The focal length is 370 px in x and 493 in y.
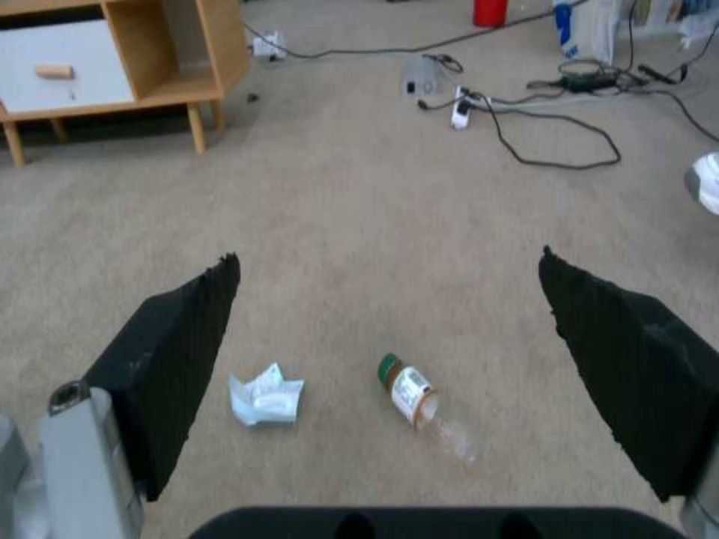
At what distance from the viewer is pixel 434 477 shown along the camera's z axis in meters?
0.50

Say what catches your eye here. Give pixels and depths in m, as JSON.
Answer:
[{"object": "crumpled tissue", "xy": [264, 396], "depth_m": 0.573}, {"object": "bottle", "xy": [423, 404], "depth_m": 0.512}]

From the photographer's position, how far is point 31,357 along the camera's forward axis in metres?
0.72

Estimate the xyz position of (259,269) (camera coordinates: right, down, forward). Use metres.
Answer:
(-0.228, 0.002, 0.832)

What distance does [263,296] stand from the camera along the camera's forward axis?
30.49 inches

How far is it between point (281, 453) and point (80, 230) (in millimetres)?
879

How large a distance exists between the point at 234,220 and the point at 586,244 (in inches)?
33.48

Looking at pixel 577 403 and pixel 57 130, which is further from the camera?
pixel 57 130

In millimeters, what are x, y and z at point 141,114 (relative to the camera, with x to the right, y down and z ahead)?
(-986, -521, 1639)

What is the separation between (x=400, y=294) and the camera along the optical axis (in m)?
0.74

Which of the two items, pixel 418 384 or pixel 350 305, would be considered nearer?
pixel 418 384

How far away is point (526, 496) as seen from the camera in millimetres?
472

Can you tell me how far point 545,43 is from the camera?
172.5cm

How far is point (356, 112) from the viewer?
1393 millimetres

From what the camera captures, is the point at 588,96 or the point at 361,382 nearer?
the point at 361,382

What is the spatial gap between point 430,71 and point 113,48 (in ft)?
3.69

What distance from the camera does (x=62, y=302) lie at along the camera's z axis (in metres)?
0.83

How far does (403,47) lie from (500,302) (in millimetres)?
1565
